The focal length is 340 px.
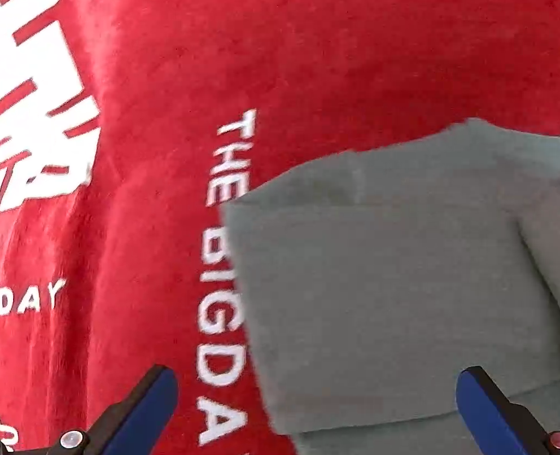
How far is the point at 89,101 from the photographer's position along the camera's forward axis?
30.9 cm

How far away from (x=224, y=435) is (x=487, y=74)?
34.2cm

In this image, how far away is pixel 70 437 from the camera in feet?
0.201

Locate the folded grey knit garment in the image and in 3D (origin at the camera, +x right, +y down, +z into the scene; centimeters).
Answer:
[384, 291], at (6.8, 4.1, 20.9)

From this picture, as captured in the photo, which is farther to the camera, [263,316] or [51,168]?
[51,168]

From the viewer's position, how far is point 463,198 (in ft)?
0.752

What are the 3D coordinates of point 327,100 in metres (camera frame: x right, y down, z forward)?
(0.038, -0.109, 0.271)

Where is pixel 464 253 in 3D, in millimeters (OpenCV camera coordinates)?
(130, 15, 212)

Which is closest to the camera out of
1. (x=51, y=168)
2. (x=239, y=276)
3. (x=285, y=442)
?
(x=285, y=442)

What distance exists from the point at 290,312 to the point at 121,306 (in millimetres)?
152

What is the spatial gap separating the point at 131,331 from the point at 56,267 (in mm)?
118

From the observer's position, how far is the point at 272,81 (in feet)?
0.872

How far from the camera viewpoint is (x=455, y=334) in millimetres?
190

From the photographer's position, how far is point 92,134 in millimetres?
338

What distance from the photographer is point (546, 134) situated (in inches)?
9.64

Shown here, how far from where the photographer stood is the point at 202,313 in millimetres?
233

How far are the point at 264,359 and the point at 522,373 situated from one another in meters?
0.179

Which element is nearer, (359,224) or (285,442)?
(285,442)
